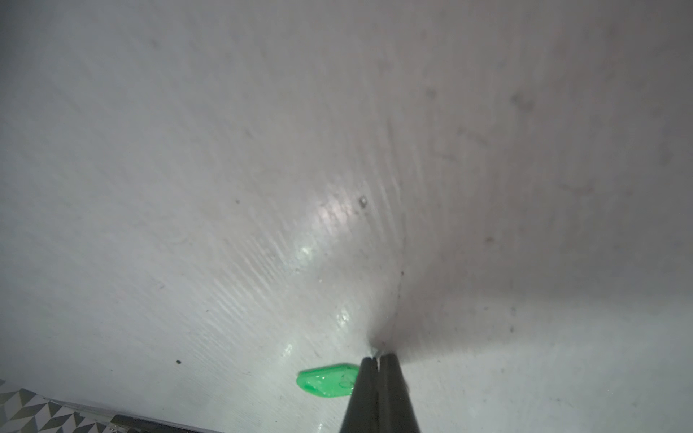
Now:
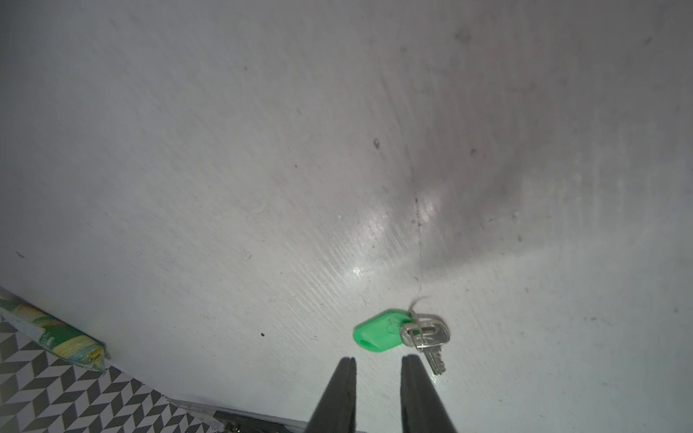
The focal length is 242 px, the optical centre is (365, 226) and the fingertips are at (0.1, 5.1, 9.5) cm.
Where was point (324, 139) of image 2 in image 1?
[285, 179]
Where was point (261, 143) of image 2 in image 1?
[184, 163]
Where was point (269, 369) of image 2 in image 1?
[186, 390]
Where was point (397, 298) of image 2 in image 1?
[356, 356]
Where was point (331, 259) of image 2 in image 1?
[278, 309]
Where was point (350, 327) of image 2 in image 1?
[294, 371]
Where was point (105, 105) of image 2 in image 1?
out of view
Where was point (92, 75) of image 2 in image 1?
out of view
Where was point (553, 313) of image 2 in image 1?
[521, 390]
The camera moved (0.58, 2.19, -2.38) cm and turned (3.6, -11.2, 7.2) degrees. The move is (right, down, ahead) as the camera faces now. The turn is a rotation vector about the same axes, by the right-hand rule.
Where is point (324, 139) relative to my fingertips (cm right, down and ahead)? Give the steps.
Same point in image 1: (285, 179)
Lens distortion: small
Without the rotation = (285, 179) rotated by (-3.6, 11.2, -7.2) degrees = (331, 203)
Parallax in y = 203 - 139 = 64 px
Pixels from centre = 203 - 226 = -23 px
Depth = (focal length * move down - pixels from centre * move ahead) / parallax = (242 * 2.19 - (-23) * (-2.38)) / 64 = (529.98 - 54.74) / 64 = 475.24 / 64 = 7.4 cm
Right of the camera ≈ -1.3 cm
Down from the camera ≈ -2.5 cm
From the fingertips = (right, down, depth) - fingertips = (-1.3, -2.5, 7.4) - (0.1, 5.1, 9.5) = (-1.4, -7.6, -2.1) cm
Between the fingers? no
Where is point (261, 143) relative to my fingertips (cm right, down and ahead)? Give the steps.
Same point in image 1: (184, 163)
Lens distortion: small
Without the rotation = (184, 163) rotated by (-3.6, 11.2, -7.2) degrees = (246, 203)
Parallax in y = 203 - 143 = 60 px
Pixels from centre = 203 - 226 = -23 px
Depth = (focal length * move down - pixels from centre * move ahead) / parallax = (242 * 2.19 - (-23) * (-2.38)) / 60 = (529.98 - 54.74) / 60 = 475.24 / 60 = 7.9 cm
Right of the camera = (x - centre x) * depth / focal length = (261 - 365) * 7.9 / 242 = -3.4 cm
Down from the camera = (y - centre y) * depth / focal length = (143 - 226) * 7.9 / 242 = -2.7 cm
From the fingertips = (right, down, depth) - fingertips = (-3.4, -2.7, 7.9) - (0.1, 5.1, 9.5) = (-3.5, -7.8, -1.6) cm
Between the fingers? no
